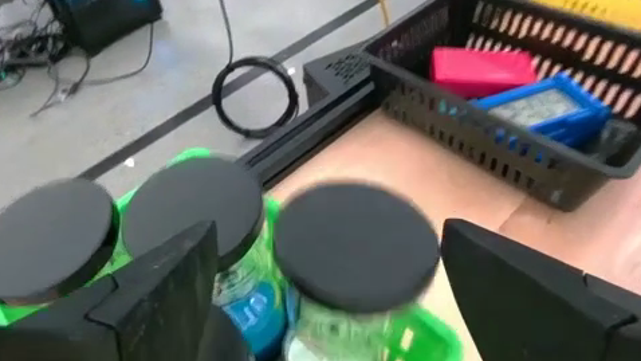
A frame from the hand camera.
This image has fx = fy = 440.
how far away is the small sand timer seen at (357, 244) from the camera in this shot
Roughly is fine. about 10 centimetres
